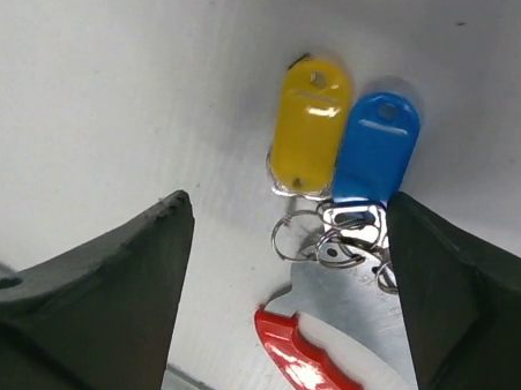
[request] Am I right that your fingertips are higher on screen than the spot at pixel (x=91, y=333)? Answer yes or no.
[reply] yes
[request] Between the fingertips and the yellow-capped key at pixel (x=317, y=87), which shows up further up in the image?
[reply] the yellow-capped key at pixel (x=317, y=87)
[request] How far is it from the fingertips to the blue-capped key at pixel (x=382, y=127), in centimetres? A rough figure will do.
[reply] about 4cm
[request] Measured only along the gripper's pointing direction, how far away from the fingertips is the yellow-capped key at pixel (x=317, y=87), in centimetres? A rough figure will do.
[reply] about 2cm
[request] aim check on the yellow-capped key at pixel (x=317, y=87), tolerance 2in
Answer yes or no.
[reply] yes
